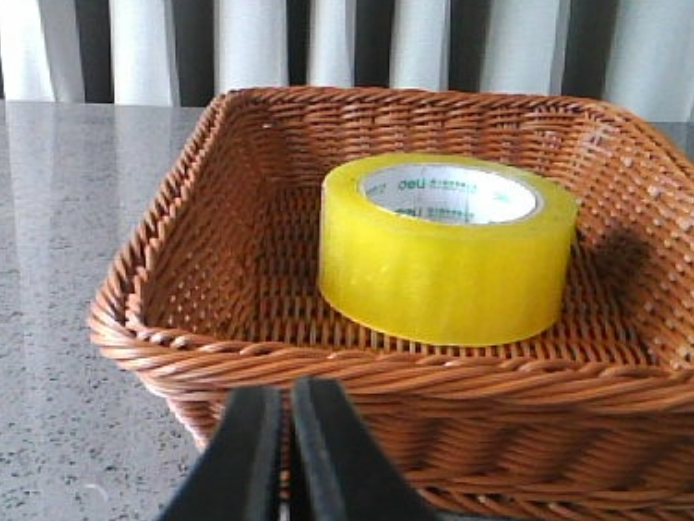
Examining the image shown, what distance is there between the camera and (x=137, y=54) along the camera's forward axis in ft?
2.452

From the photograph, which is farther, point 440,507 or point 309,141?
point 309,141

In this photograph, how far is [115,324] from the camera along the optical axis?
0.267 metres

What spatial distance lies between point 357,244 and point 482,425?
5.00 inches

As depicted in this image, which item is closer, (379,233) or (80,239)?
(379,233)

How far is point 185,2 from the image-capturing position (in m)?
0.750

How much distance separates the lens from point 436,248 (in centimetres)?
36.2

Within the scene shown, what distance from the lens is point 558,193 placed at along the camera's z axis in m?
0.412

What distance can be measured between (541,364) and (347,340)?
13.6 cm

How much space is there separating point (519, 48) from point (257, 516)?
0.718 metres

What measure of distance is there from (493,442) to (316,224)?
0.236 meters

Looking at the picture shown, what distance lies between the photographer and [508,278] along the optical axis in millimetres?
370

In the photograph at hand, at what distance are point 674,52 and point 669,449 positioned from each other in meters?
0.559

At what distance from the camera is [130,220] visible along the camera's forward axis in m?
0.522

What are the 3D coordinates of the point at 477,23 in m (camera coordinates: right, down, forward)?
(0.110, -0.201, 0.766)

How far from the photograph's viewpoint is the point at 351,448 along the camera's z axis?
0.094 metres

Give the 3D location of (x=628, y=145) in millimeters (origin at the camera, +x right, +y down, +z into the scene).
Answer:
(150, -62, 491)

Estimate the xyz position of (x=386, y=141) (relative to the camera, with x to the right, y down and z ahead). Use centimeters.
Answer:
(2.4, -7.2, 54.9)

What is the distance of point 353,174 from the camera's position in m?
0.419

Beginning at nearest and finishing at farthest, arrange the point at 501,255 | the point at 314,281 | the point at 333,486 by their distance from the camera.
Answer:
1. the point at 333,486
2. the point at 501,255
3. the point at 314,281

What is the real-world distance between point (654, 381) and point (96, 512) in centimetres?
17.7

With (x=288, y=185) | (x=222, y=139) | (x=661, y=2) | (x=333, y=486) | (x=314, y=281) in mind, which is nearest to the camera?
(x=333, y=486)

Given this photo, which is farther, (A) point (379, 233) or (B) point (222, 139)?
(B) point (222, 139)
